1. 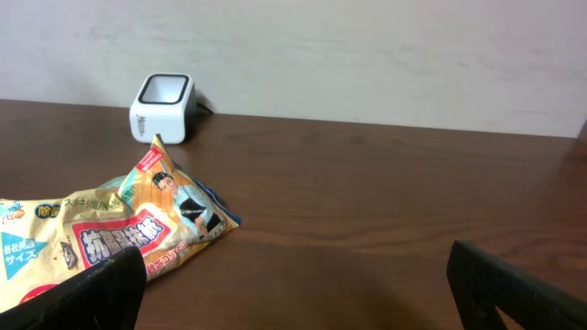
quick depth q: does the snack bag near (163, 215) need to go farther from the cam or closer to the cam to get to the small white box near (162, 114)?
farther
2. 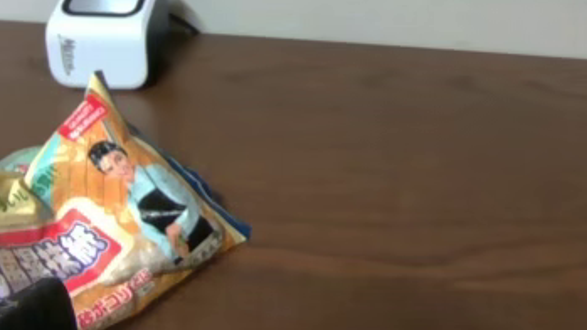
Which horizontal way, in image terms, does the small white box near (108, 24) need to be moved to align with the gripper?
right
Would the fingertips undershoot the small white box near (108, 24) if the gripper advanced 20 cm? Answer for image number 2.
yes
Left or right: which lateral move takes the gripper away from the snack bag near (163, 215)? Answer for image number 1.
right
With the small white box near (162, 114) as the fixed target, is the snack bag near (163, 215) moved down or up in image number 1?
up
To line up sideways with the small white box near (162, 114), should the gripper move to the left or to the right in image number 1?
left
